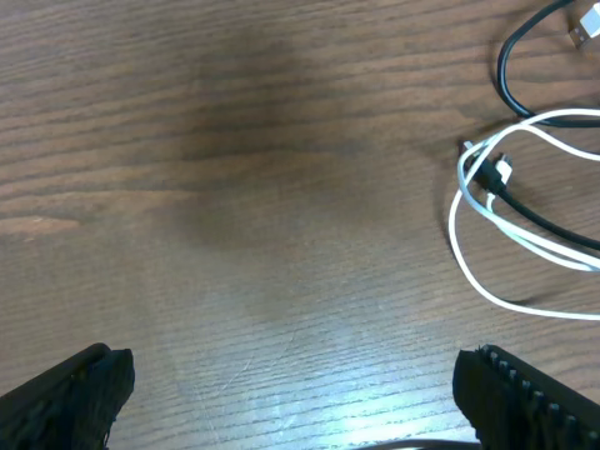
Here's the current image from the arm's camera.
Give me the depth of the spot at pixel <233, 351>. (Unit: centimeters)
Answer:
I'd estimate 23.6 centimeters.
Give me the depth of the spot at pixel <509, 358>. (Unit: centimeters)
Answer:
I'd estimate 8.3 centimeters.
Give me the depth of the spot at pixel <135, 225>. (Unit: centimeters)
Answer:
I'd estimate 24.2 centimeters.
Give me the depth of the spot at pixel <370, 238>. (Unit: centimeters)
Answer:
I'd estimate 24.2 centimeters.
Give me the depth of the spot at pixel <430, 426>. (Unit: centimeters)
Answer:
I'd estimate 23.3 centimeters.
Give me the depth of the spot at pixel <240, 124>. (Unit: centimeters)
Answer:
I'd estimate 24.8 centimeters.
